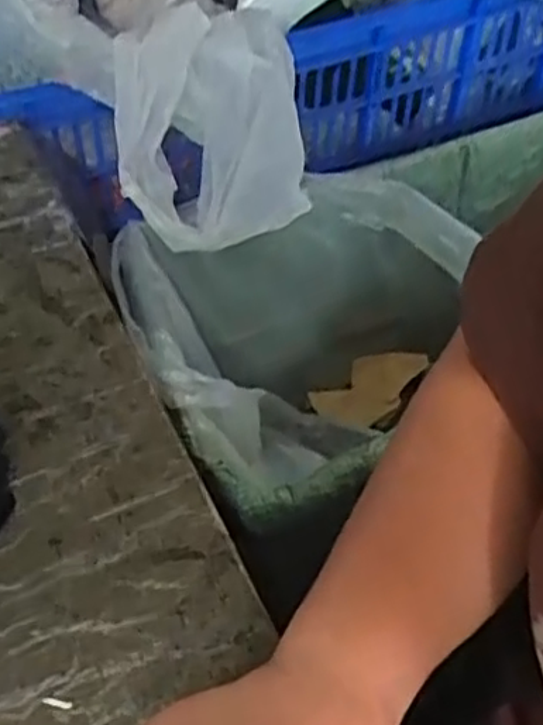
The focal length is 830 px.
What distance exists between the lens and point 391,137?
91.3 centimetres

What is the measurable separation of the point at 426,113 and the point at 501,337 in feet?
1.988

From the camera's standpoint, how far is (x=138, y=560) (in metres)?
0.406

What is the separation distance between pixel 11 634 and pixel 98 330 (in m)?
0.208

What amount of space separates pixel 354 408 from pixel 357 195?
0.285m

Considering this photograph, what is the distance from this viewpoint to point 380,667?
1.018 feet

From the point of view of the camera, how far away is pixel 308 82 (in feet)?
2.628

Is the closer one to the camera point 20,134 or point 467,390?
point 467,390

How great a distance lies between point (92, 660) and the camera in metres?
0.370

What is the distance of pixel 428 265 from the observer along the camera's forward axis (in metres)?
0.909

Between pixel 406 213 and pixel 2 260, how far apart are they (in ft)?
1.379

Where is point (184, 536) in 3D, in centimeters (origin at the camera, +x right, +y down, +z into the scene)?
(-4.5, 8.9, 41.7)

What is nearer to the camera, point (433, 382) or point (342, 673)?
point (342, 673)

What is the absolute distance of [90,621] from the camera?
0.384 meters

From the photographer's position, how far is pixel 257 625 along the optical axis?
376 millimetres

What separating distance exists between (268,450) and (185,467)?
1.353 ft

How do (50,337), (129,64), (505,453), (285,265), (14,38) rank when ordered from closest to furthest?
(505,453), (50,337), (129,64), (14,38), (285,265)

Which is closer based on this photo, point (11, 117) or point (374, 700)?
point (374, 700)

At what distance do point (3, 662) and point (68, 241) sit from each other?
311mm

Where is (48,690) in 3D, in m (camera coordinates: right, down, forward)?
(-0.100, 0.148, 0.360)

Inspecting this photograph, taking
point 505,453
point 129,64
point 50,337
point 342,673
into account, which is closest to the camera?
point 342,673

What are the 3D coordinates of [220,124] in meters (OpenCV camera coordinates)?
(-0.040, -0.183, 0.656)

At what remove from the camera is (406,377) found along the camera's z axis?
0.975 meters
